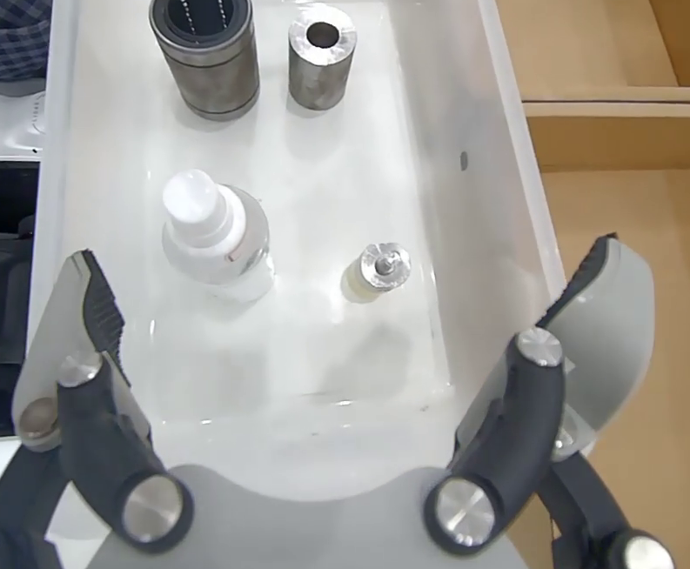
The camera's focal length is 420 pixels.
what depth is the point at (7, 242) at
About 52.2 centimetres

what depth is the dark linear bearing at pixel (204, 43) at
About 18.4 centimetres

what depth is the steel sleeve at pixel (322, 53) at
About 21.1 centimetres

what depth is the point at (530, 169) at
About 16.7 centimetres

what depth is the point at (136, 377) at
About 23.2 centimetres

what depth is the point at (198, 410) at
About 23.6 centimetres

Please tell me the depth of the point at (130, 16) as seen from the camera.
About 24.6 centimetres

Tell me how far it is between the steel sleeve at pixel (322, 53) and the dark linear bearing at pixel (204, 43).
About 6.3 centimetres

